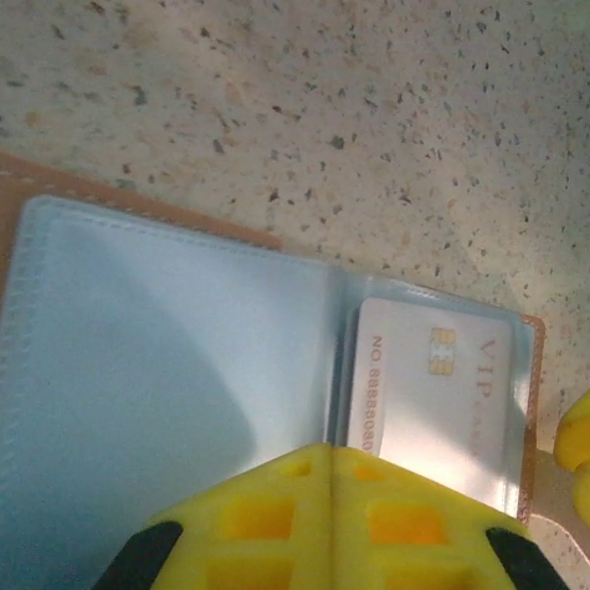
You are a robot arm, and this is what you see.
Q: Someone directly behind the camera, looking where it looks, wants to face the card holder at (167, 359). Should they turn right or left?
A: Left
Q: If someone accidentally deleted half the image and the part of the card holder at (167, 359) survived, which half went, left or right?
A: Right
